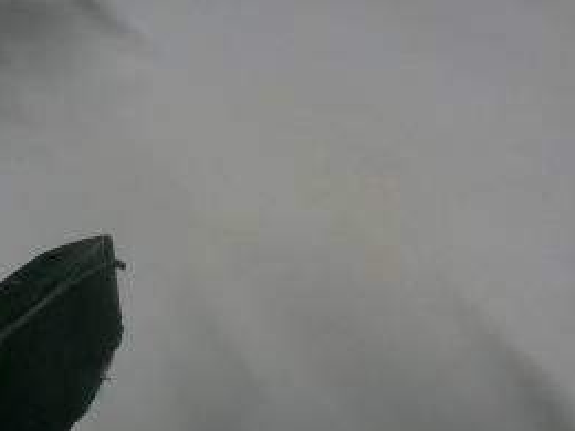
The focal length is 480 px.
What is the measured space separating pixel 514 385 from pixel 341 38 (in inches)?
9.72

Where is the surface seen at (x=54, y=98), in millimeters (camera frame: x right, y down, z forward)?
(-130, -65, 272)

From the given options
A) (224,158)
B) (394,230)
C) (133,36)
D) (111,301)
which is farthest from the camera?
(133,36)

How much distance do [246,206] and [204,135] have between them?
0.057m

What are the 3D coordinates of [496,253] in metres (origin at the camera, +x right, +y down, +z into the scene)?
(0.087, 0.016, 0.197)

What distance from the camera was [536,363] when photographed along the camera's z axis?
0.163 m

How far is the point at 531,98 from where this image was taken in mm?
277

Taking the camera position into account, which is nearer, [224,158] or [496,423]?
[496,423]

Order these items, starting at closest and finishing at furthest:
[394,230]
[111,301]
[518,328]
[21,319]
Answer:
[21,319]
[111,301]
[518,328]
[394,230]

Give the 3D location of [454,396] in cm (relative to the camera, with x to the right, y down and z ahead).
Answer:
(5.5, 6.0, 15.5)

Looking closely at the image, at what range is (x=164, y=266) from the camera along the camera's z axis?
0.192 m

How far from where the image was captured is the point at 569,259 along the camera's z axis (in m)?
0.194

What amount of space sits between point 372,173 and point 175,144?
99 mm

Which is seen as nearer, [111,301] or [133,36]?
[111,301]

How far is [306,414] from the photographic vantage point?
0.495 feet

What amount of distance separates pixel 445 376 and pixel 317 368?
4.4 cm

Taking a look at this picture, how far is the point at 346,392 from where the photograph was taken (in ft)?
0.512

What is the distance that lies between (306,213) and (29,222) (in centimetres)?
11.9

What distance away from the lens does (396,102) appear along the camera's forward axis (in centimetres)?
27.2

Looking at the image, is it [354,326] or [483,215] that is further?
[483,215]

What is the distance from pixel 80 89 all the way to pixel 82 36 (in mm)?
64

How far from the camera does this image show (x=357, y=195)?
220 millimetres

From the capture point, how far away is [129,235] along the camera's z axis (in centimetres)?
20.4
